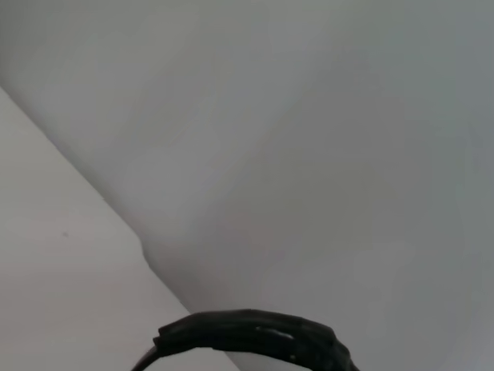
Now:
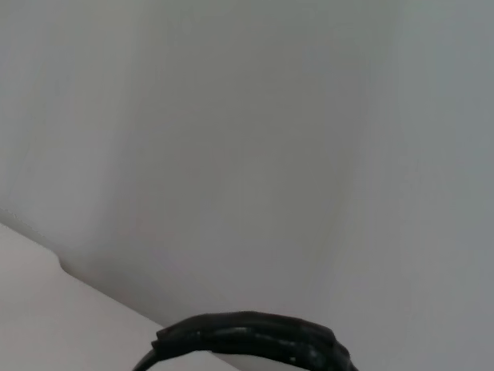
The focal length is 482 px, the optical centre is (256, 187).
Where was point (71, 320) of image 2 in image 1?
[154, 329]
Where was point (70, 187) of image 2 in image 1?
[176, 177]
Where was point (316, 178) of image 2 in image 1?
[461, 288]
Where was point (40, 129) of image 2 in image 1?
[164, 107]
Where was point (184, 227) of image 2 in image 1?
[286, 269]
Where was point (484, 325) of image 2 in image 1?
out of view
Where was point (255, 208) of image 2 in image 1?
[376, 286]
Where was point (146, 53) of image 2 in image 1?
[311, 81]
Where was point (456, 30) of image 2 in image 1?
out of view
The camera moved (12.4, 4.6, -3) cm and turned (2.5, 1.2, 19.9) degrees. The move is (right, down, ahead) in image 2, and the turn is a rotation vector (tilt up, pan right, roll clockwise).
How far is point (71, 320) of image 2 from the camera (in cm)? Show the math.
Match in image 1: (154, 329)
Lens distortion: small
With the camera's turn undone = (154, 329) rotated by (-2.5, -1.2, -19.9) degrees = (201, 381)
Parallax in x = 201 - 71 = 130 px
Pixels from centre = 201 - 256 = -55 px
Depth = (focal length * move right - pixels from centre * move ahead) / parallax = (482 * 12.4 - (-55) * (-3)) / 130 = (5976.8 - 165) / 130 = 5811.8 / 130 = 44.7 cm
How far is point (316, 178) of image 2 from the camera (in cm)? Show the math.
Match in image 1: (461, 288)
Lens distortion: small
With the camera's turn undone = (461, 288) rotated by (-2.5, -1.2, -19.9) degrees = (476, 234)
Parallax in x = 476 - 316 = 160 px
Pixels from centre = 476 - 256 = 220 px
Depth = (focal length * move right - pixels from centre * move ahead) / parallax = (482 * 12.4 - 220 * (-3)) / 160 = (5976.8 - (-660)) / 160 = 6636.8 / 160 = 41.5 cm
